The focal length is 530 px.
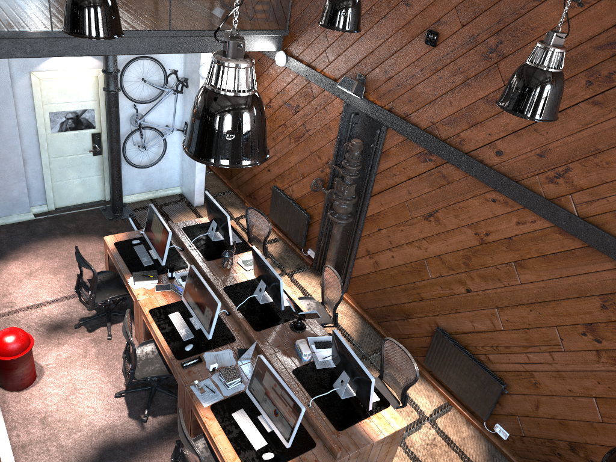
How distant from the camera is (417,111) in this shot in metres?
6.02

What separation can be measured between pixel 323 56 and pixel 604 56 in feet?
12.1

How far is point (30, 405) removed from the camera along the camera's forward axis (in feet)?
18.4

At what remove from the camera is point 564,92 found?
15.2ft

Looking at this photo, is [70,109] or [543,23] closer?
[543,23]

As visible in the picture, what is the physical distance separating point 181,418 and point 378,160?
151 inches

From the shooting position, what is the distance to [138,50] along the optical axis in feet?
21.8

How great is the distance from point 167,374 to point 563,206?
4.21 meters

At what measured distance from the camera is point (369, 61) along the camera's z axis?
6470 mm

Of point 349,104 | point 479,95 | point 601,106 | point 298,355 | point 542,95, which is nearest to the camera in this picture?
point 542,95

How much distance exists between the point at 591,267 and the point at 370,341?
318cm

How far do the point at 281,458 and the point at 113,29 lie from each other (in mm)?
3800

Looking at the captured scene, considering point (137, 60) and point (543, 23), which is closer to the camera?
point (543, 23)

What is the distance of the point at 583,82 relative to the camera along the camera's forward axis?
4483mm

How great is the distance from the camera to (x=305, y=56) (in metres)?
7.44

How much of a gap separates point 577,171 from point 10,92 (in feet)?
23.0

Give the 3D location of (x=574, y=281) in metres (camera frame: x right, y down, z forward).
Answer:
(2.46, 0.46, 4.92)

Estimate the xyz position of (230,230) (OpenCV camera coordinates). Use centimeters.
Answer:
(-101, -1, 698)

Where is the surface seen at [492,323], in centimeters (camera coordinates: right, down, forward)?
(200, 100, 580)

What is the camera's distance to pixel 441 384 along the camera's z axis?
21.7 feet

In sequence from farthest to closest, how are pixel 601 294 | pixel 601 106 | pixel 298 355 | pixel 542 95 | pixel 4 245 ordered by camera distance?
pixel 4 245, pixel 298 355, pixel 601 294, pixel 601 106, pixel 542 95

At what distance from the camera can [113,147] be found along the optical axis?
8.10m

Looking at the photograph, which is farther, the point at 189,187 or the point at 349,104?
the point at 189,187
